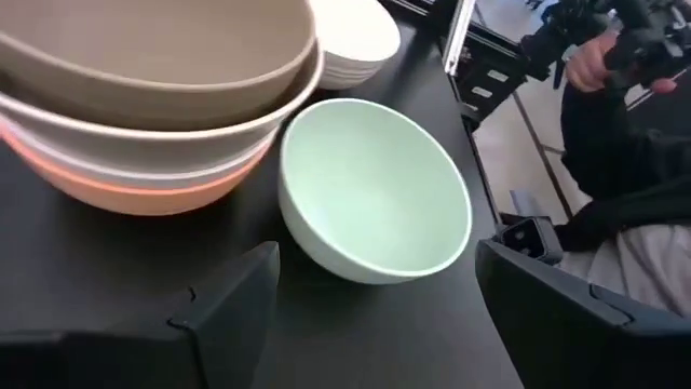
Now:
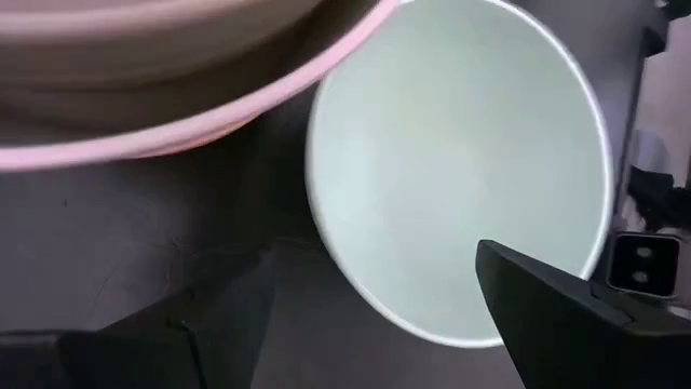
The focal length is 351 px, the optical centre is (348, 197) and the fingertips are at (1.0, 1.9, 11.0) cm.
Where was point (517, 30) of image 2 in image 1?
[390, 121]
